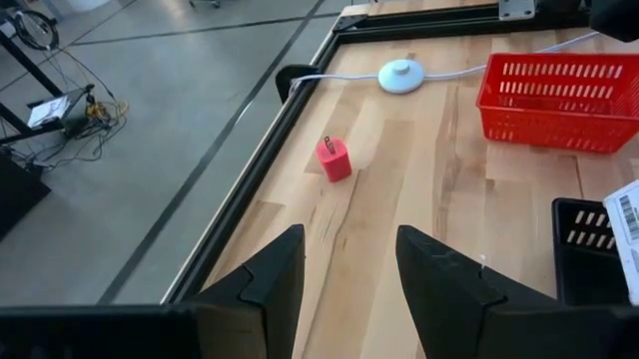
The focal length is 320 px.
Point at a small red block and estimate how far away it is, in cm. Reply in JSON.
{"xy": [334, 159], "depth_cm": 38.2}
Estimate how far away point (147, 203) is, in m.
1.89
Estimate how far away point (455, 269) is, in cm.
7.2
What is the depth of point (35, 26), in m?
2.59
